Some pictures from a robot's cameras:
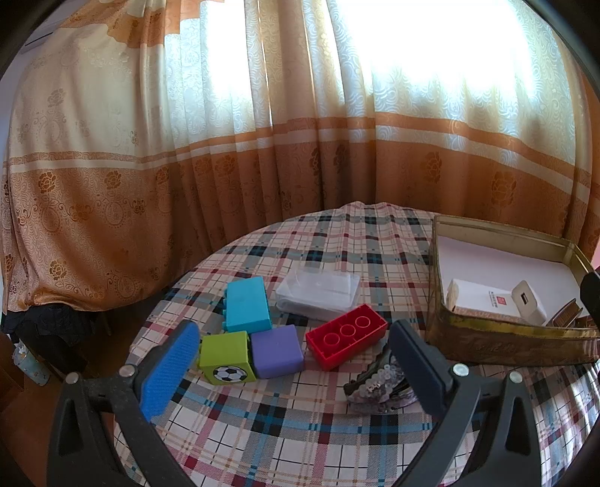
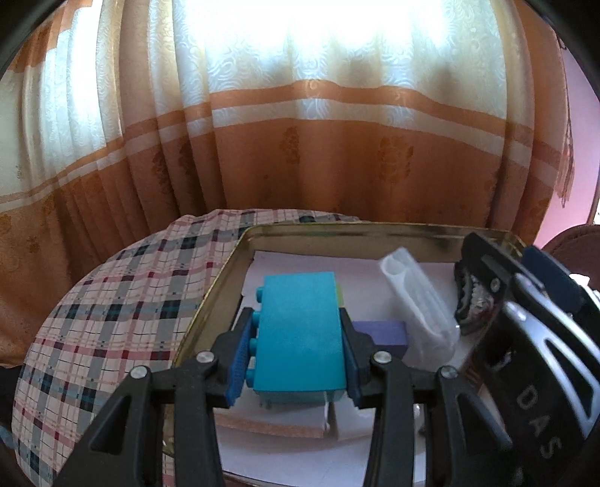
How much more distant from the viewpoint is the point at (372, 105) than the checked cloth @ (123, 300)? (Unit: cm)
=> About 9.1 centimetres
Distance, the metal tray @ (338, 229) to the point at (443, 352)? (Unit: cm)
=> About 13.5 centimetres
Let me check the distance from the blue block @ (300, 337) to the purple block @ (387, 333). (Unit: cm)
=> About 5.5 centimetres
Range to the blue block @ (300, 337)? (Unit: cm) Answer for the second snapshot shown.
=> About 9.6 centimetres
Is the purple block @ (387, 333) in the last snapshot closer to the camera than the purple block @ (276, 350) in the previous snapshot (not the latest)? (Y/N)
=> Y
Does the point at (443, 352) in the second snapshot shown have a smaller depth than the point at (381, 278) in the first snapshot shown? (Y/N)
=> Y
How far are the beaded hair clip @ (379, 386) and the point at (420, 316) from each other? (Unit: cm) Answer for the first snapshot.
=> About 11.1 centimetres
